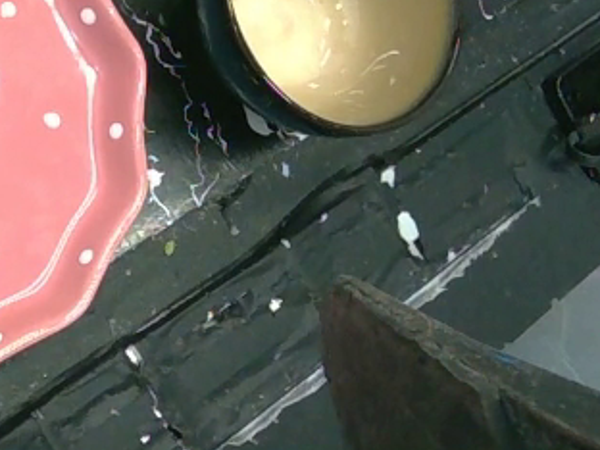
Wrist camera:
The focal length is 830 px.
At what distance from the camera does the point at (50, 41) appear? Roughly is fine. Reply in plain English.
Roughly 31 centimetres.

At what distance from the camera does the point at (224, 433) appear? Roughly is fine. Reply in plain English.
Roughly 39 centimetres.

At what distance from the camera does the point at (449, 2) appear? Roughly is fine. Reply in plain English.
Roughly 40 centimetres.

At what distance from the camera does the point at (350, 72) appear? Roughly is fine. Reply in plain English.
Roughly 41 centimetres.

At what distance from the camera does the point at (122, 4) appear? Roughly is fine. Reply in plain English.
Roughly 38 centimetres.

